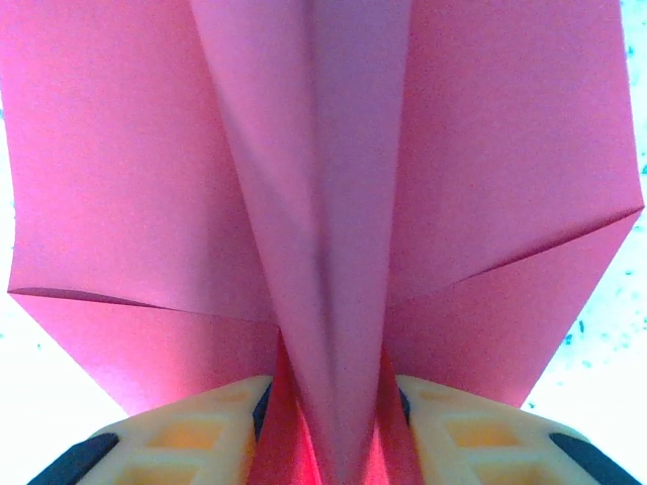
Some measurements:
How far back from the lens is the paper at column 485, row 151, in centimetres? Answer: 7.7 centimetres
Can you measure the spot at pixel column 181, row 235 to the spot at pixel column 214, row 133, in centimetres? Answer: 2.2 centimetres
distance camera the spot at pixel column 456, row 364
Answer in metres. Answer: 0.088 metres
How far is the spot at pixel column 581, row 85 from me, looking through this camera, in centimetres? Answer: 7.4 centimetres
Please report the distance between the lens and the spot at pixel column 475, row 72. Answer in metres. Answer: 0.073 metres
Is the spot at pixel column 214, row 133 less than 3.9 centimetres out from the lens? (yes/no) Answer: no
